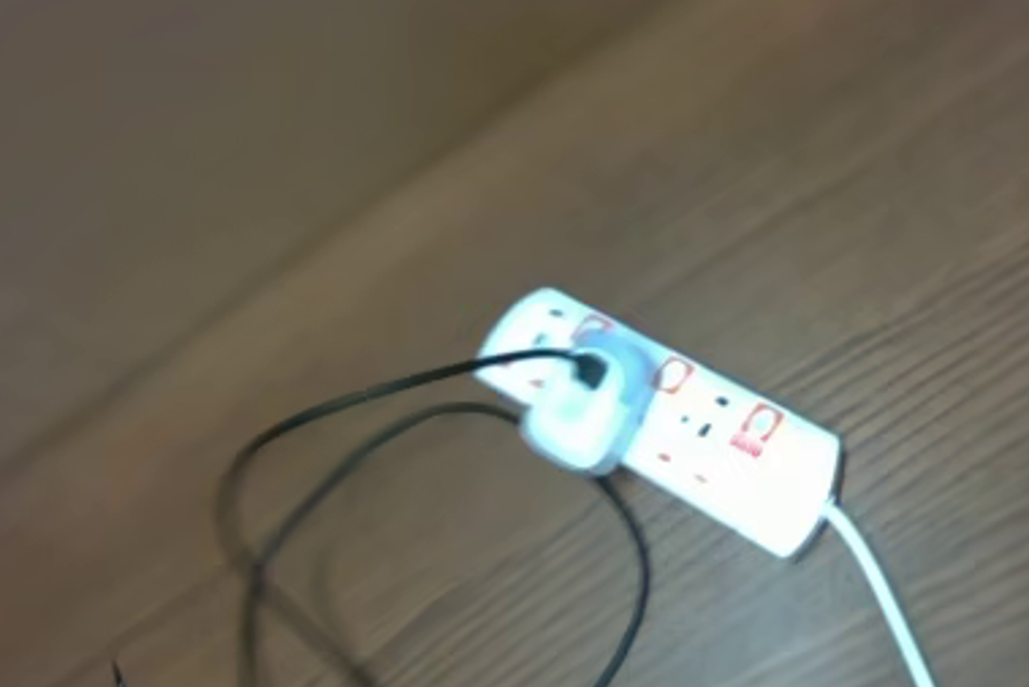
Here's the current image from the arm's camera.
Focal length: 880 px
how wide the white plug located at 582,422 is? Around 5.2cm, I'd say.
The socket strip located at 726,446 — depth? Depth: 44.6cm.
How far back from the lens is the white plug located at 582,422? Roughly 43.9cm.
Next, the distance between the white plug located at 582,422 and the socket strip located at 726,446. It's about 7.4cm.
